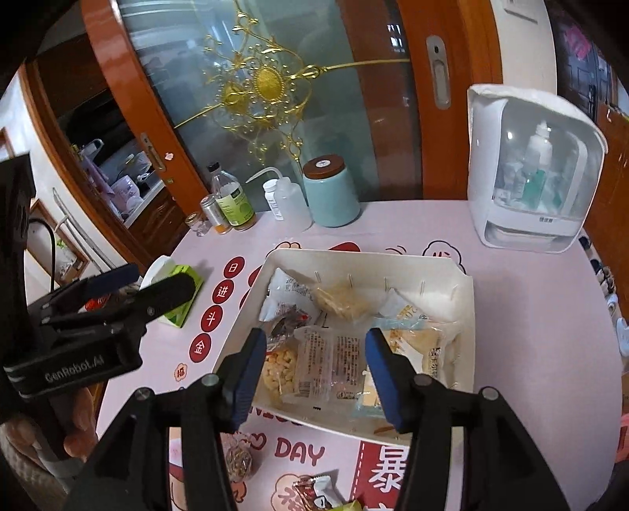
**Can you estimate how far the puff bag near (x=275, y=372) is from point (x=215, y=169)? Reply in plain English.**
The straight-line distance between point (x=215, y=169) and the puff bag near (x=275, y=372) is 46 cm.

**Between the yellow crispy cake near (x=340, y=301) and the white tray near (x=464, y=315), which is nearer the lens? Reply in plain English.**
Out of the white tray near (x=464, y=315) and the yellow crispy cake near (x=340, y=301), closest to the camera is the white tray.

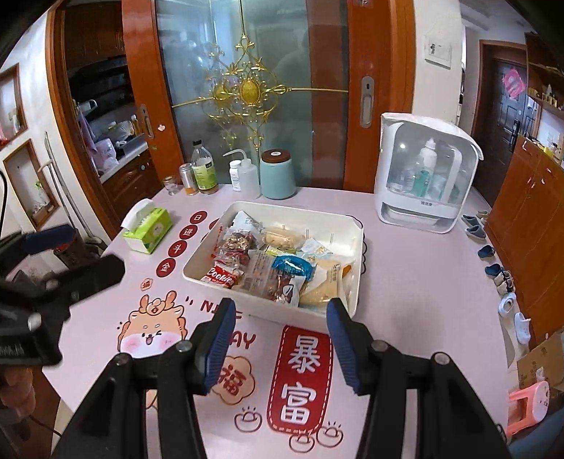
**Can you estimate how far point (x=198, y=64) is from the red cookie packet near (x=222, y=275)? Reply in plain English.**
The straight-line distance between the red cookie packet near (x=222, y=275) and point (x=198, y=64) is 67 cm.

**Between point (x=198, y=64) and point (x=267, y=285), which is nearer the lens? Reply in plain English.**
Out of point (x=267, y=285) and point (x=198, y=64), closest to the camera is point (x=267, y=285).

